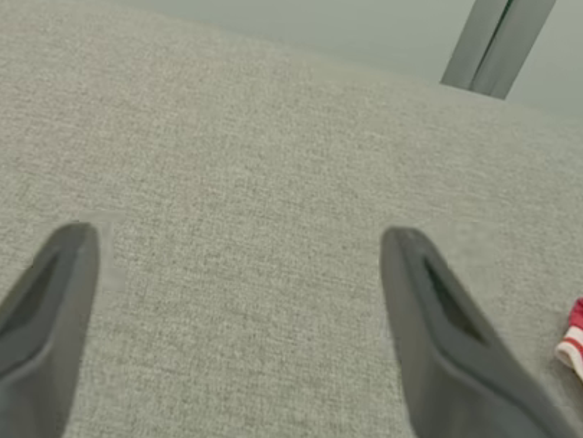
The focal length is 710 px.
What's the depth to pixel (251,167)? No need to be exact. roughly 31 centimeters
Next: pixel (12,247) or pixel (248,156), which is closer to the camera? pixel (12,247)
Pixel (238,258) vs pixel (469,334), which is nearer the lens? pixel (469,334)
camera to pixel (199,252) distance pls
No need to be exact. roughly 26 centimeters
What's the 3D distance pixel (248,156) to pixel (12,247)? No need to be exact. roughly 12 centimeters
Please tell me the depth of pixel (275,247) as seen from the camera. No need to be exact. roughly 27 centimeters
